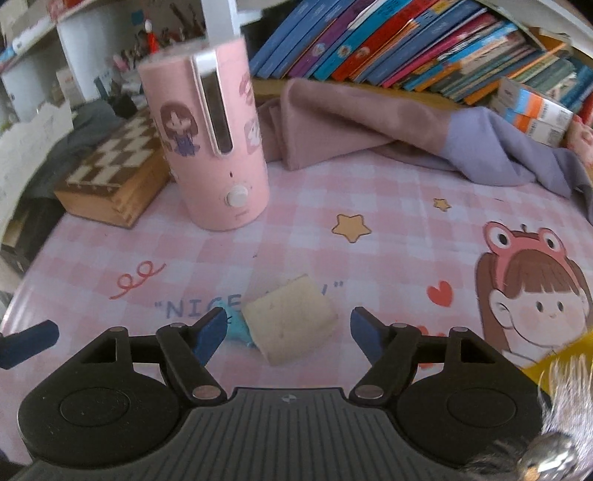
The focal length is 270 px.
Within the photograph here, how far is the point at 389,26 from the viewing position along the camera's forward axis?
0.287 m

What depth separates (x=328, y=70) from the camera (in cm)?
36.9

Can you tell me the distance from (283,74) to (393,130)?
229mm

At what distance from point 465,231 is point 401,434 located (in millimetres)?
257

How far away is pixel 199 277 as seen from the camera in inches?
9.04

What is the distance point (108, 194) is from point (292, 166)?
0.202 metres

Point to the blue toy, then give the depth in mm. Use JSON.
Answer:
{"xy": [239, 329], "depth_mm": 192}

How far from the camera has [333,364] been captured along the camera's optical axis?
0.584 ft

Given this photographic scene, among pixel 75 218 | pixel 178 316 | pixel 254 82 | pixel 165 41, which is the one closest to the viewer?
pixel 178 316

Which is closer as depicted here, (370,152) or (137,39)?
(370,152)

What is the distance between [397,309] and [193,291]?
16.6 cm

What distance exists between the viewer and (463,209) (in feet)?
0.842

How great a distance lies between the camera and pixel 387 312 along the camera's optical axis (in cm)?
19.8

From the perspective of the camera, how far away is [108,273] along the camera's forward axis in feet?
0.782

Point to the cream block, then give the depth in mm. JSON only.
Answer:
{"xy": [293, 322], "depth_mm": 171}

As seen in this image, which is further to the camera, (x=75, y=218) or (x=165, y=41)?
(x=165, y=41)

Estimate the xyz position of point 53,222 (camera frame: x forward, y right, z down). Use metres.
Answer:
(0.298, -0.343, -0.035)

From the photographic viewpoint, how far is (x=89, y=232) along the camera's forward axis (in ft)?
0.908

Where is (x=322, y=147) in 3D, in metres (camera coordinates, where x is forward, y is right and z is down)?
(0.302, 0.041, -0.113)
